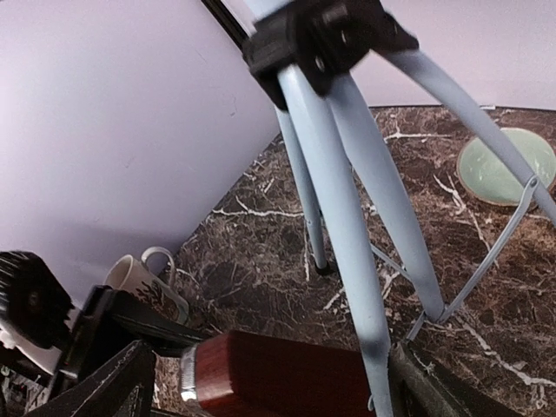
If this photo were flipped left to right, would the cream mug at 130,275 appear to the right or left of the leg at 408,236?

right

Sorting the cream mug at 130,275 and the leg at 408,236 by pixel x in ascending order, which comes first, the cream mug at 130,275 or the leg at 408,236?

the cream mug

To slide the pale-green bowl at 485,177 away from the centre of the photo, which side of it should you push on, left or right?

left

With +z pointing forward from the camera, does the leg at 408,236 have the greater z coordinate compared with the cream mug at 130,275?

no

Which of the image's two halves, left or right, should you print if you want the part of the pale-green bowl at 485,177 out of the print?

left

